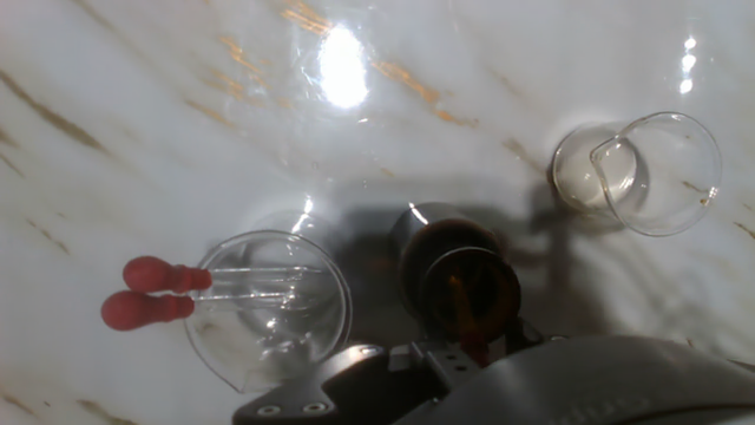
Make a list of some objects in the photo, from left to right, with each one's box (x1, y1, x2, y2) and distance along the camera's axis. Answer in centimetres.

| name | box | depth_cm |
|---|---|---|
| glass beaker | [185, 212, 352, 393] | 31.9 |
| glass beaker | [552, 112, 722, 236] | 32.5 |

